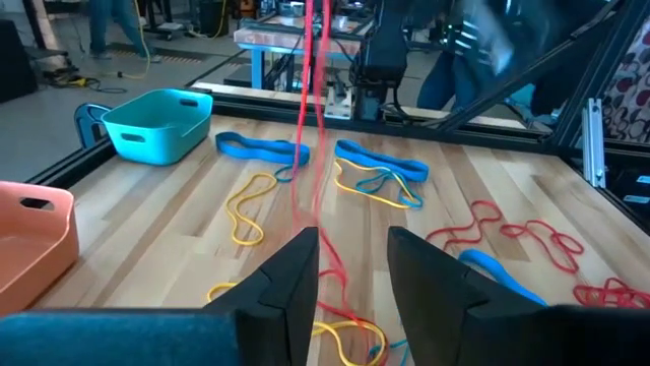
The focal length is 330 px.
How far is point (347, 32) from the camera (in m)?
1.55
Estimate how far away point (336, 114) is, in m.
0.62
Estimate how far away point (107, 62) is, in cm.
378.3
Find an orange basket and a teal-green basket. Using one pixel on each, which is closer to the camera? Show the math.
Orange basket: at (39, 242), depth: about 30.4 cm
Teal-green basket: at (173, 117), depth: about 55.0 cm
Compare the depths: 30.4 < 55.0
Closer to the camera: orange basket
